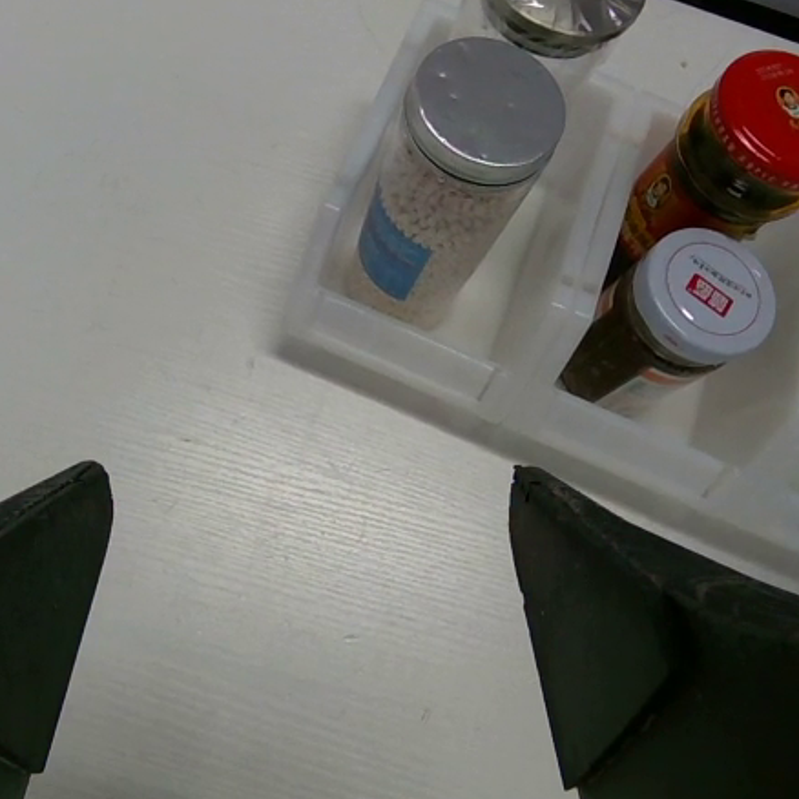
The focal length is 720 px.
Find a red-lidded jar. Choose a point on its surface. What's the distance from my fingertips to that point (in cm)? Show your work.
Where the fingertips would meet: at (306, 479), depth ≈ 14.9 cm
Red-lidded jar: at (774, 135), depth ≈ 28.5 cm
Ahead = object depth - fingertip depth = 28.5 - 14.9 = 13.6 cm
Right of the fingertips ≈ 18.3 cm
Down from the fingertips ≈ -12.3 cm
Distance = √(ahead² + right² + down²) = √(13.6² + 18.3² + (-12.3)²) = 25.9 cm
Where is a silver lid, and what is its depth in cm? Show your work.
Location: (482, 104)
Edge pixels: (414, 76), (554, 146)
Span in the image = √((554 - 414)² + (146 - 76)²) = 157 px
Physical span ≈ 5.5 cm
Depth = focal length × physical span / span in the image = 720 × 5.5 / 157 = 25.2 cm
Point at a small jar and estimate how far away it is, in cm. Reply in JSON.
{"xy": [469, 145], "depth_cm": 24.6}
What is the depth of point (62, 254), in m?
0.375
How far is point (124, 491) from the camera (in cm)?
34.2
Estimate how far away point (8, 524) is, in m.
0.106
